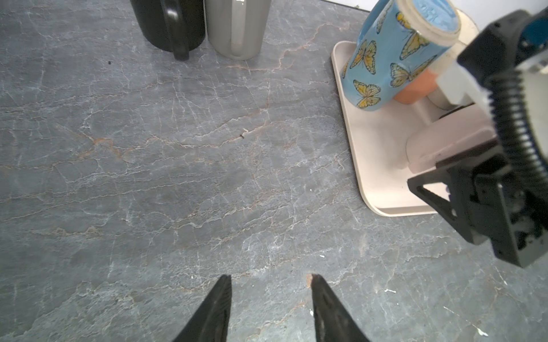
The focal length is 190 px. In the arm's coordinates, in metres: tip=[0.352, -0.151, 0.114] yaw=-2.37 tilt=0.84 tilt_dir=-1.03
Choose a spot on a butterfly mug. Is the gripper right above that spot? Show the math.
Butterfly mug: at (382, 56)
Spot straight below the gripper: (242, 266)
Offset right in the picture ≈ 0.145 m
Offset up in the picture ≈ 0.216 m
Picture right, in the arm's axes = (cos(yaw), sin(yaw)) = (cos(-2.37), sin(-2.37)) = (-0.717, -0.697)
Picture up, in the arm's axes = (-sin(yaw), cos(yaw)) = (0.697, -0.717)
Move = offset right * picture right + offset up * picture up = 0.145 * (-0.717, -0.697) + 0.216 * (0.697, -0.717) = (0.047, -0.256) m
Goal = tip + move = (0.352, -0.151) + (0.047, -0.256) = (0.399, -0.407) m
Distance to move = sqrt(0.047^2 + (-0.256)^2) = 0.260 m
Lined up (within 0.02 m)? 0.260 >= 0.02, so no
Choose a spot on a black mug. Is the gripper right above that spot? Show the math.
Black mug: at (157, 23)
Spot straight below the gripper: (242, 266)
Offset right in the picture ≈ -0.111 m
Offset up in the picture ≈ 0.237 m
Picture right, in the arm's axes = (cos(yaw), sin(yaw)) = (cos(-2.37), sin(-2.37)) = (-0.717, -0.697)
Picture up, in the arm's axes = (-sin(yaw), cos(yaw)) = (0.697, -0.717)
Move = offset right * picture right + offset up * picture up = -0.111 * (-0.717, -0.697) + 0.237 * (0.697, -0.717) = (0.245, -0.093) m
Goal = tip + move = (0.352, -0.151) + (0.245, -0.093) = (0.597, -0.244) m
Distance to move = sqrt(0.245^2 + (-0.093)^2) = 0.262 m
Lined up (within 0.02 m)? 0.262 >= 0.02, so no
